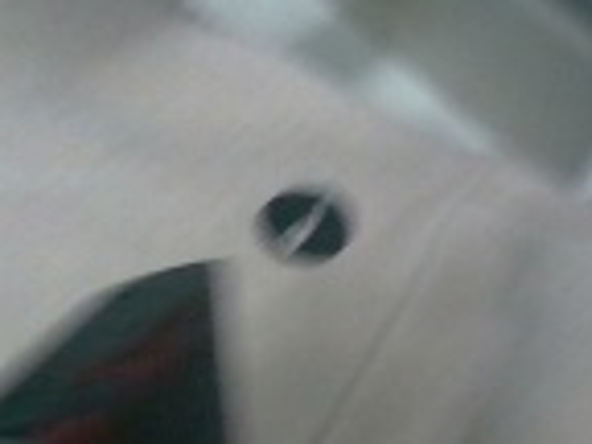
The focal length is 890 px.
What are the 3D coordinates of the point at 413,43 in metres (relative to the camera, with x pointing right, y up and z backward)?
(0.033, 0.049, -0.248)

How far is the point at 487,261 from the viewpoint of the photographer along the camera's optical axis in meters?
0.14

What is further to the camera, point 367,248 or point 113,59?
point 113,59

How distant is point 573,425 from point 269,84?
79 mm

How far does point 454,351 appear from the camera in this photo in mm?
134

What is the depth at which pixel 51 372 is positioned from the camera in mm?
76

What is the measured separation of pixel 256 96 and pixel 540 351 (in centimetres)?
6.7

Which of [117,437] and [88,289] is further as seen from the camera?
[88,289]

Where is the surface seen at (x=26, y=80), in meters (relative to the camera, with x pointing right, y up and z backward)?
(-0.044, 0.024, -0.166)

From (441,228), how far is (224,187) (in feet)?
0.12

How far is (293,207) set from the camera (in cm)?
14.6

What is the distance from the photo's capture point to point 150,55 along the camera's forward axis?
168mm

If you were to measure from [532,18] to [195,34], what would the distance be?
67 millimetres

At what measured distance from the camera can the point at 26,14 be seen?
17.2 centimetres

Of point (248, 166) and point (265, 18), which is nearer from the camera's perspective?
point (248, 166)

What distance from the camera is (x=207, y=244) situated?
0.471ft

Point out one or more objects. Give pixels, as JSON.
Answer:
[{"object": "beige glove", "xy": [248, 351]}]

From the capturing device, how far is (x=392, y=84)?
267mm
